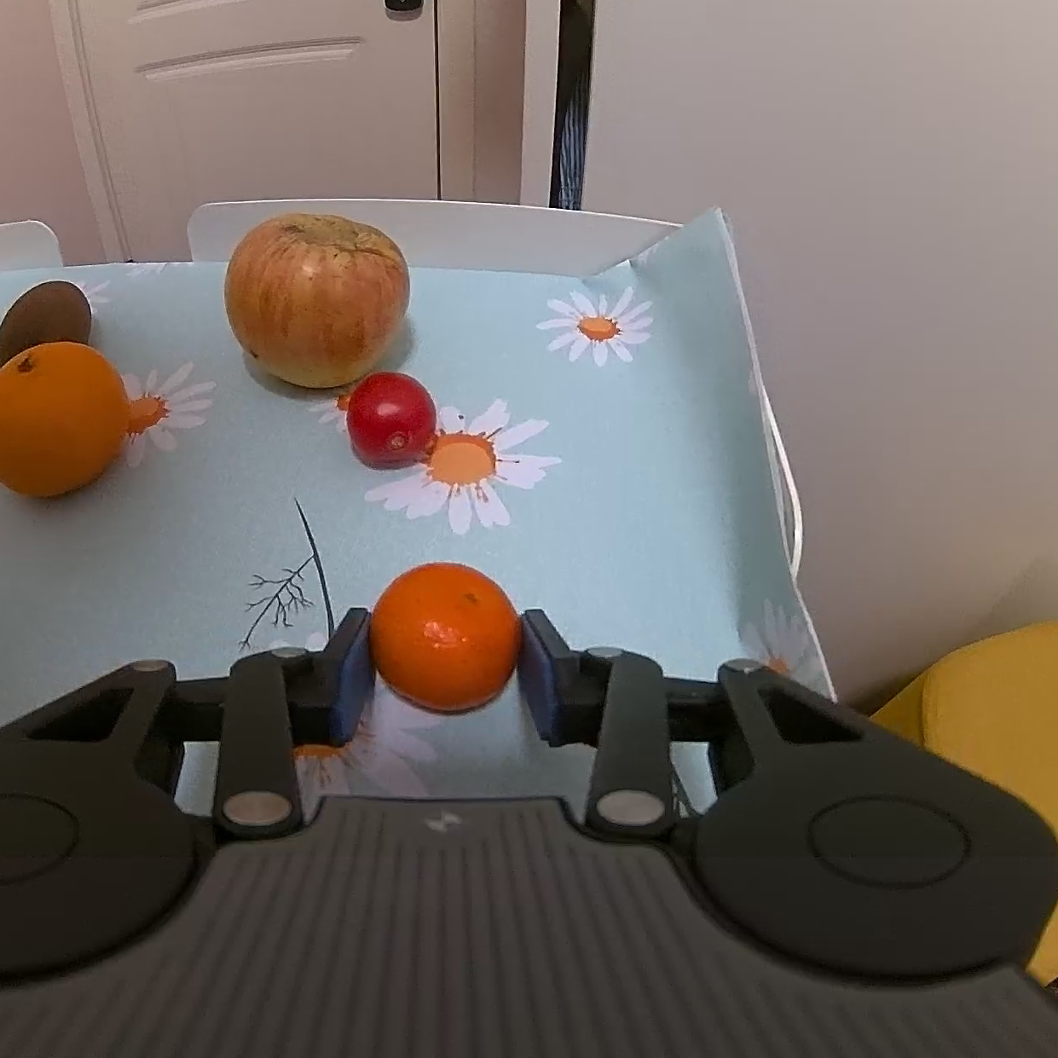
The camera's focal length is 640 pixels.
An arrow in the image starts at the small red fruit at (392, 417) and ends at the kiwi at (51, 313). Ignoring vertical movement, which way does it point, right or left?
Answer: left
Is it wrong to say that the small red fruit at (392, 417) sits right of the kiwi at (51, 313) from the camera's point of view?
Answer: no
